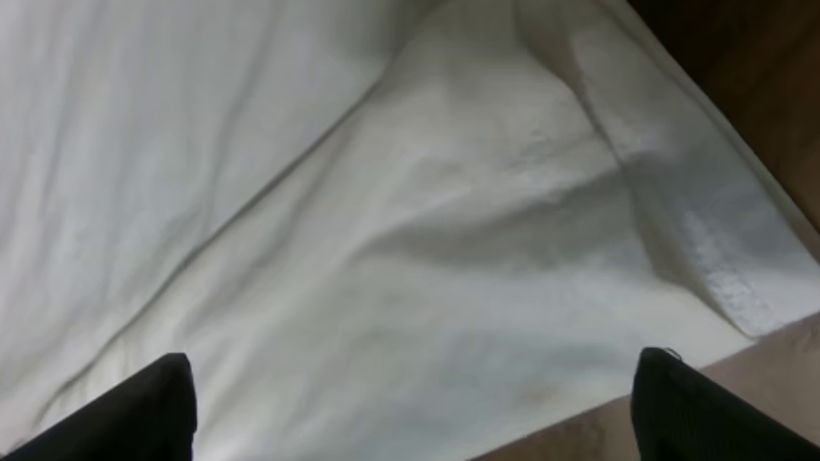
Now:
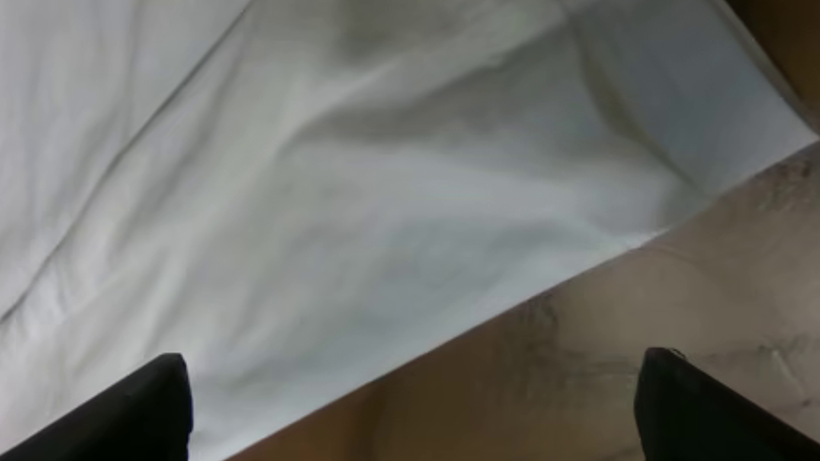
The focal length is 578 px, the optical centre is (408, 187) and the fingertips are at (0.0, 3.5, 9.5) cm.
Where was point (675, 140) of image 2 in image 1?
[717, 284]
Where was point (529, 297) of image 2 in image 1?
[578, 411]
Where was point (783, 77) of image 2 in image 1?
[818, 234]
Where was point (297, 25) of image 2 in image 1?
[375, 154]
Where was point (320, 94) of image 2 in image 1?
[390, 213]
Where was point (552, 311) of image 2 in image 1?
[599, 425]
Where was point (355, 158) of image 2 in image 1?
[419, 272]
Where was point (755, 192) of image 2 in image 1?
[794, 335]
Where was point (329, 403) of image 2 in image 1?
out of view
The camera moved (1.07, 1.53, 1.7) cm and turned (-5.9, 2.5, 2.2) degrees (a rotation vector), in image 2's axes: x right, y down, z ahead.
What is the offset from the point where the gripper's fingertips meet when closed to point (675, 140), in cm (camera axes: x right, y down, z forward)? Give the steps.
In image 1: (717, 284)
Lens distortion: small
With the camera's turn undone = (717, 284) rotated by (5.9, -2.5, -2.2) degrees = (684, 211)
Disparity in y = 211 - 140 = 71 px
Pixels from centre = 211 - 187 = 24 px
Depth = (focal length * move down - pixels from centre * move ahead) / disparity = (578 * 1.53 - 24 * 1.7) / 71 = (884.34 - 40.8) / 71 = 843.54 / 71 = 11.9 cm
Right of the camera = (x - centre x) * depth / focal length = (675 - 408) * 11.9 / 578 = 5.5 cm
Down from the camera = (y - centre y) * depth / focal length = (140 - 187) * 11.9 / 578 = -1.0 cm
From the fingertips = (right, down, depth) - fingertips = (5.5, -1.0, 11.9) - (0.0, 3.5, 9.5) = (5.5, -4.5, 2.4) cm
Between the fingers? no
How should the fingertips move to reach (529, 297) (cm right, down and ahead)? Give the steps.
In image 1: (578, 411)
Lens distortion: small
With the camera's turn undone = (578, 411) rotated by (5.9, -2.5, -2.2) degrees = (553, 337)
Disparity in y = 337 - 297 = 40 px
Pixels from centre = 337 - 187 = 150 px
Depth = (focal length * move down - pixels from centre * move ahead) / disparity = (578 * 1.53 - 150 * 1.7) / 40 = (884.34 - 255) / 40 = 629.34 / 40 = 15.7 cm
Right of the camera = (x - centre x) * depth / focal length = (529 - 408) * 15.7 / 578 = 3.3 cm
Down from the camera = (y - centre y) * depth / focal length = (297 - 187) * 15.7 / 578 = 3.0 cm
From the fingertips = (right, down, depth) - fingertips = (3.3, 3.0, 15.7) - (0.0, 3.5, 9.5) = (3.3, -0.5, 6.2) cm
Between the fingers? no
